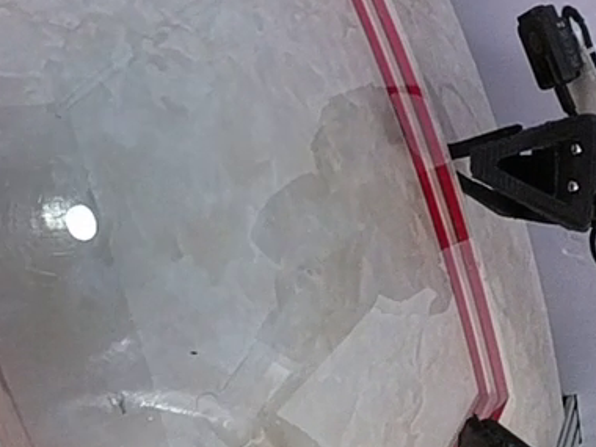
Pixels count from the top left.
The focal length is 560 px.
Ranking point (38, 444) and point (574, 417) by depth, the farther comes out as point (574, 417).
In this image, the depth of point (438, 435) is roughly 30.8 cm.
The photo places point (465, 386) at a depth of 35.3 cm.
